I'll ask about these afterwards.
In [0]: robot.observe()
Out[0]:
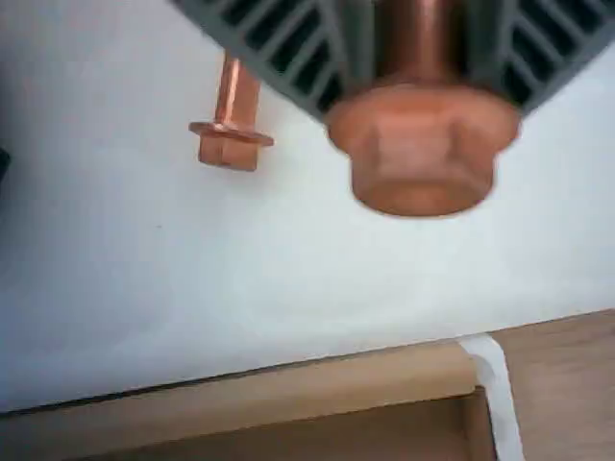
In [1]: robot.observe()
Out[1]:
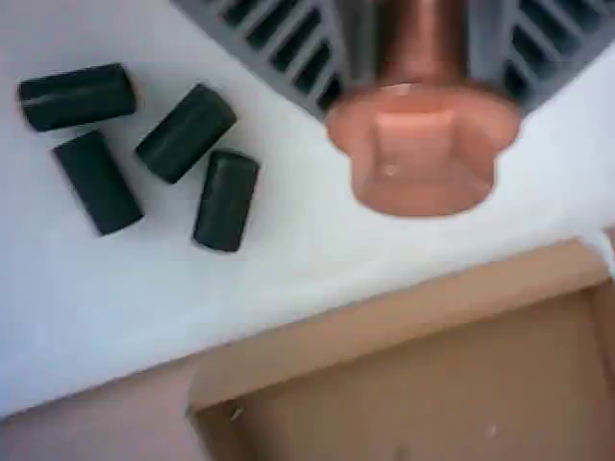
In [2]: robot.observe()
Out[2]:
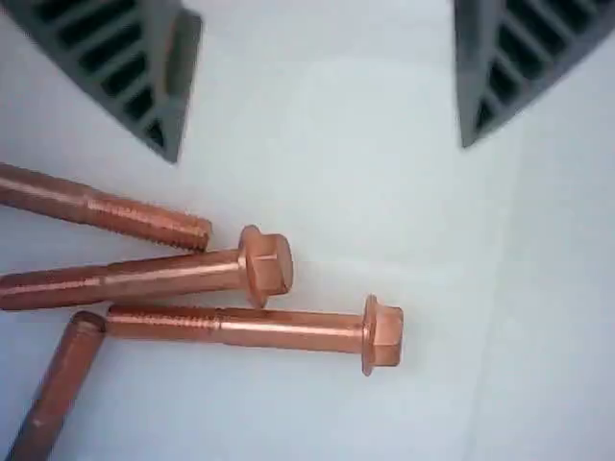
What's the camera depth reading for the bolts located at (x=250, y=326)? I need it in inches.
7.7 inches.
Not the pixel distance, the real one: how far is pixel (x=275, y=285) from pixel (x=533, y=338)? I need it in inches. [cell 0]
5.4 inches.
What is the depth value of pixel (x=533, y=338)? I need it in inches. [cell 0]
9.0 inches.
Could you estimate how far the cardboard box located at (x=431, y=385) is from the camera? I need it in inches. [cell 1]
11.7 inches.
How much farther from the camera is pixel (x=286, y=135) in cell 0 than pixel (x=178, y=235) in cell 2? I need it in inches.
1.2 inches.
